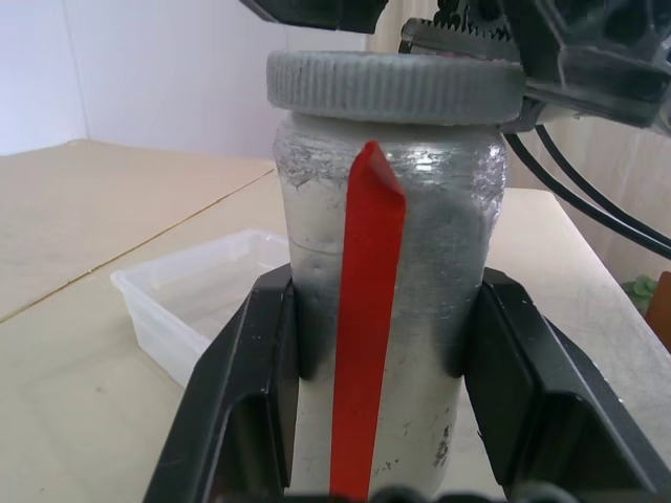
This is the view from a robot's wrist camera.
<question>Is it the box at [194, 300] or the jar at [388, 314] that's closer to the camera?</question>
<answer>The jar sits closer.</answer>
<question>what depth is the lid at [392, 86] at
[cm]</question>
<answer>Estimated at 6.1 cm.</answer>
